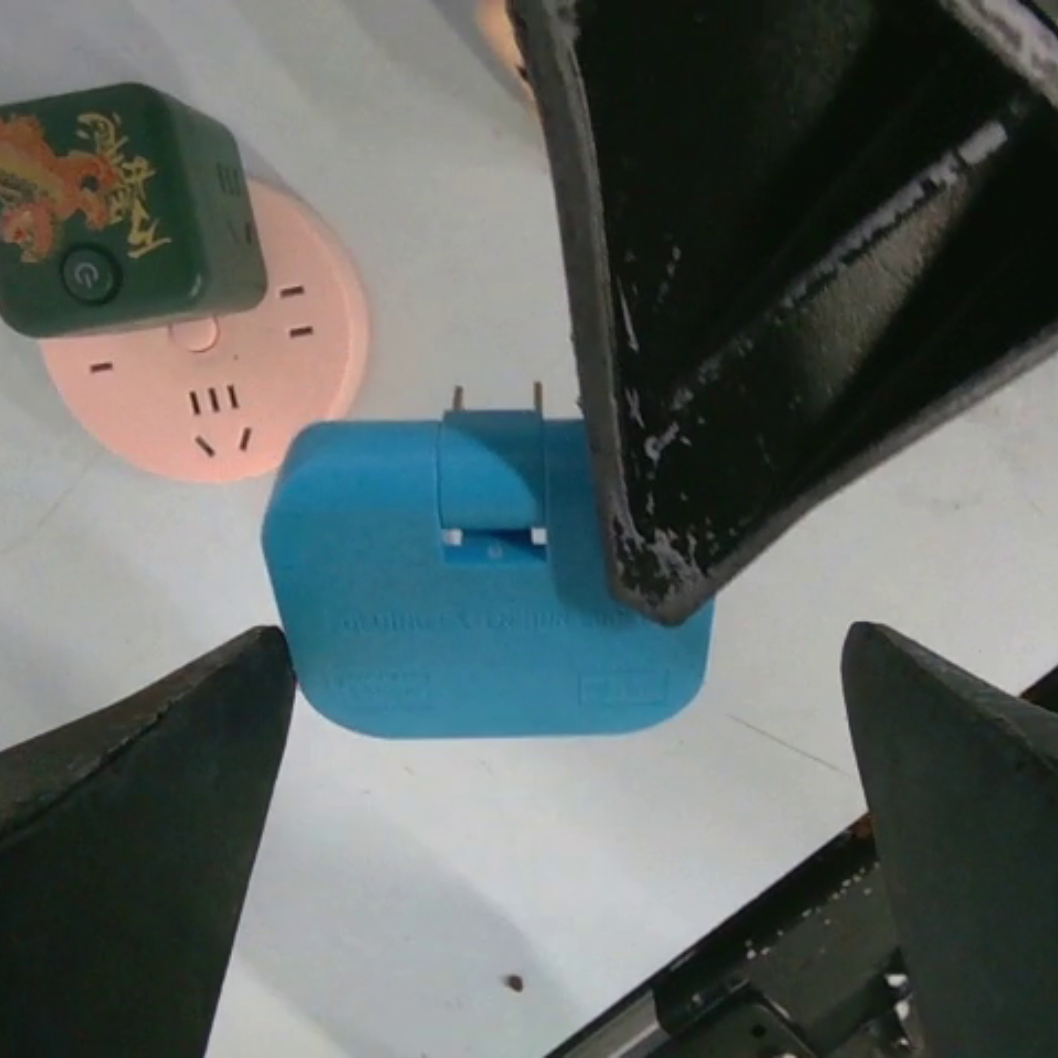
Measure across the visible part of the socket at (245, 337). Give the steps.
Real size ≈ 10.2 cm
Endpoints: (103, 446), (349, 259)
Size in the image = √((349 − 103)² + (446 − 259)²) = 309 px
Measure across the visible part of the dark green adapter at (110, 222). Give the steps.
Real size ≈ 5.7 cm
Endpoints: (87, 92), (129, 326)
Size in the image = √((129 − 87)² + (326 − 92)²) = 238 px
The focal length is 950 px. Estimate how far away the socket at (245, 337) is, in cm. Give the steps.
Distance from the camera = focal length × real size ÷ size in the image = 950 × 10.2 ÷ 309 = 31.4 cm
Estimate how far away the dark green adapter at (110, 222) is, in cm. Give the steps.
Distance from the camera = focal length × real size ÷ size in the image = 950 × 5.7 ÷ 238 = 22.8 cm
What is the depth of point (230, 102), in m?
0.31
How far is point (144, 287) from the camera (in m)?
0.24
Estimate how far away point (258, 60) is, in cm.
30.9
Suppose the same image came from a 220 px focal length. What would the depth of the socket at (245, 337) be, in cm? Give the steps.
Distance from the camera = focal length × real size ÷ size in the image = 220 × 10.2 ÷ 309 = 7.3 cm
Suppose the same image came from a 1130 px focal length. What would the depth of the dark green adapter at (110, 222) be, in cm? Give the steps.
Distance from the camera = focal length × real size ÷ size in the image = 1130 × 5.7 ÷ 238 = 27.1 cm
